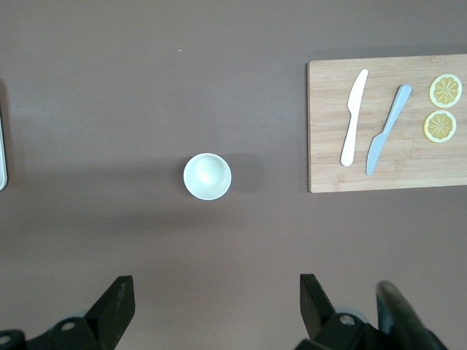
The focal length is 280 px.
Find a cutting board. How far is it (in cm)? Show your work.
Location: (412, 162)
Endpoints: (385, 57), (390, 188)
Apparent span = √((390 − 385)² + (188 − 57)²) = 131 px
Actual span ≈ 23.9 cm
Distance = focal length × actual span / apparent span = 280 × 23.9 / 131 = 51.1 cm
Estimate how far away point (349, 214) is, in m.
0.55
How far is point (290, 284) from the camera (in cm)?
56.9
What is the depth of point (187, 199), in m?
0.54
